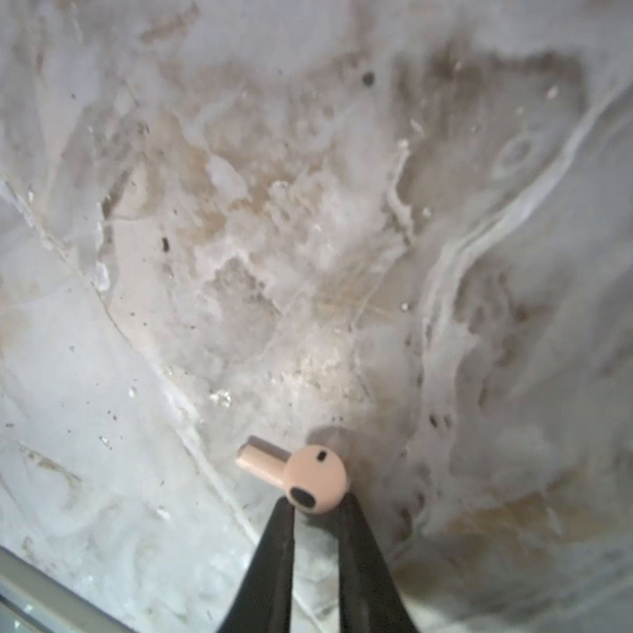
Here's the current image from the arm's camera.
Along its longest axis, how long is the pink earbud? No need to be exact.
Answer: 3 centimeters
